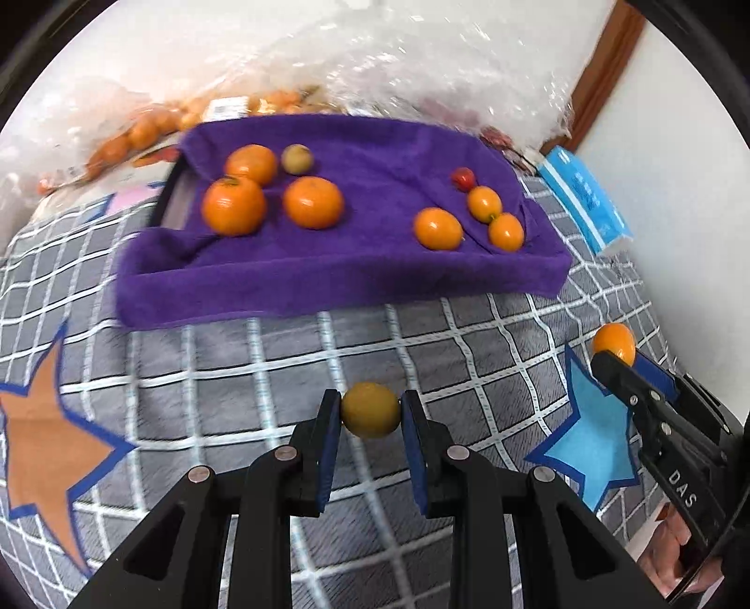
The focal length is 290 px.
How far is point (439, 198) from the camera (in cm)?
24.1
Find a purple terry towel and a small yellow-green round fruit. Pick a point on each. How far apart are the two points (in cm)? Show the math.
Purple terry towel: pixel (392, 170), depth: about 24.7 cm
Small yellow-green round fruit: pixel (371, 411), depth: about 10.6 cm
Offset across the image: about 18.2 cm
Depth offset = 24.7 - 10.6 = 14.1 cm
Total distance = sqrt(offset across the image^2 + depth offset^2) = sqrt(18.2^2 + 14.1^2) = 23.0 cm
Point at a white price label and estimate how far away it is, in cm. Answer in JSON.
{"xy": [225, 108], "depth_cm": 23.1}
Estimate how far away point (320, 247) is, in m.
0.188
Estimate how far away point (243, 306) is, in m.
0.149
